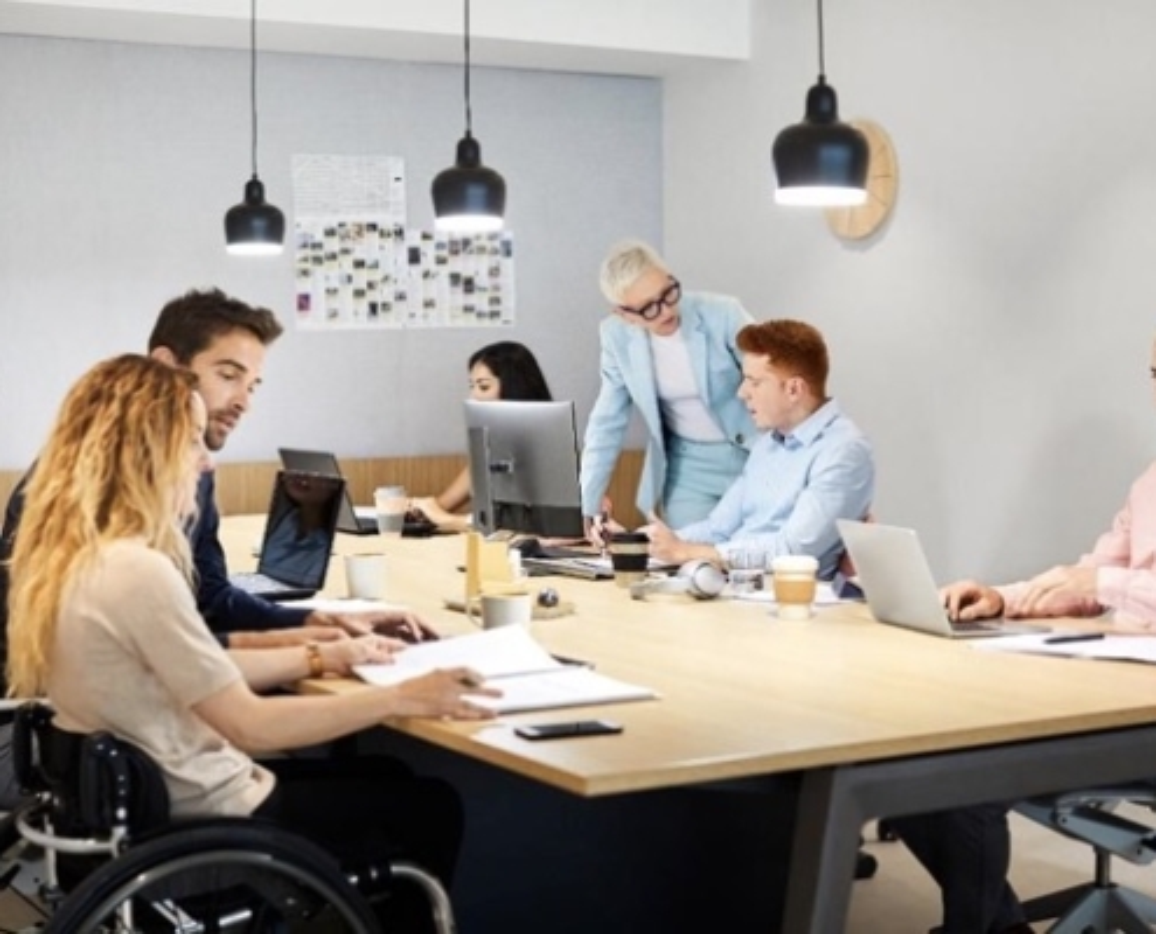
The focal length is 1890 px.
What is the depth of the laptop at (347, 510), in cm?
596.1
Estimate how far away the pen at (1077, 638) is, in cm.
332.2
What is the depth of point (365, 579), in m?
4.066
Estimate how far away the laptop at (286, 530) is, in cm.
434.8
